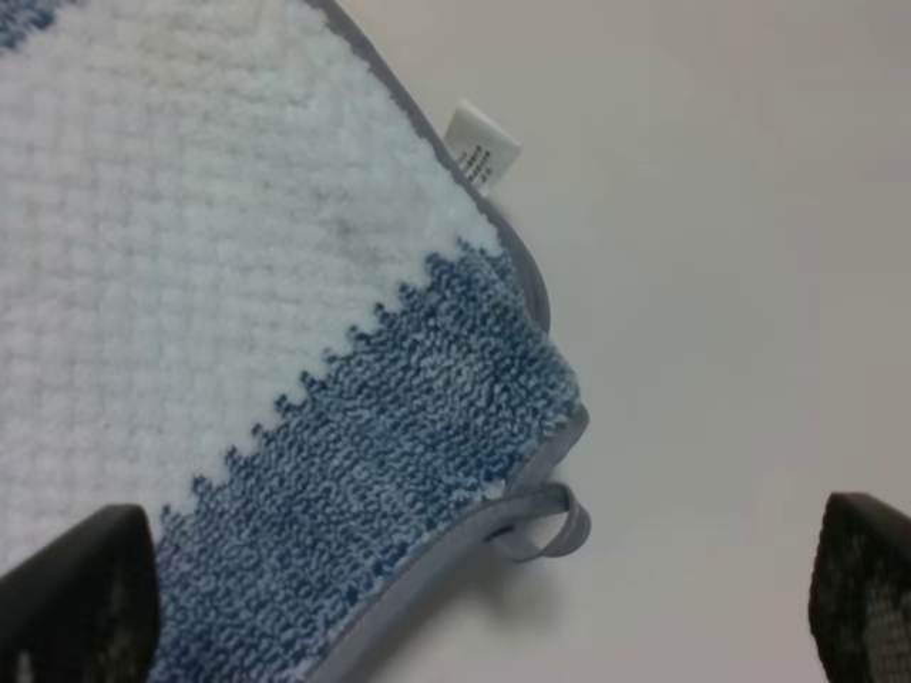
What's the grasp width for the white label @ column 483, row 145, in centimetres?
1.9 centimetres
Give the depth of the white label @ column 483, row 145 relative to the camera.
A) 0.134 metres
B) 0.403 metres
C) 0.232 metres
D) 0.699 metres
C) 0.232 metres
